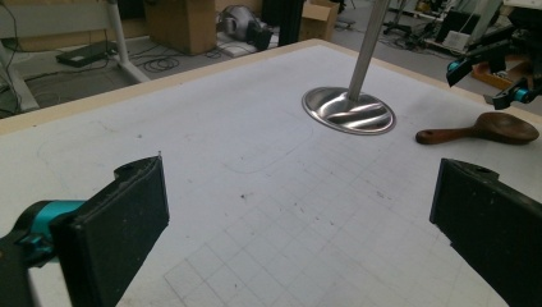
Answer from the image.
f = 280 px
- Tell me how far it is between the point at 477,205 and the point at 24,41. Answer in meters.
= 2.65
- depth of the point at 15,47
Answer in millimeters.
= 1904
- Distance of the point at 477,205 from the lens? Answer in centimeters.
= 7
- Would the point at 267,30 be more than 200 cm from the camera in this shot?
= yes
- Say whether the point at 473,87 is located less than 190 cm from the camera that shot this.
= no
